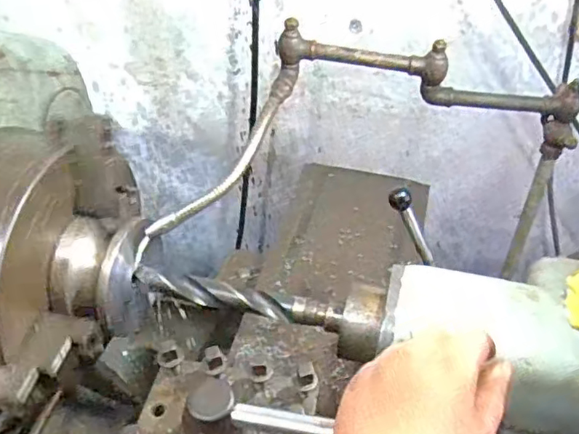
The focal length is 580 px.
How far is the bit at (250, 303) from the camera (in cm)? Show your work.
Opposite edges: (132, 276), (341, 320)
Real size ≈ 22.2 cm
Apparent size = √((341 − 132)² + (320 − 276)²) = 214 px
Distance from the camera = focal length × real size / apparent size = 580 × 22.2 / 214 = 60.2 cm
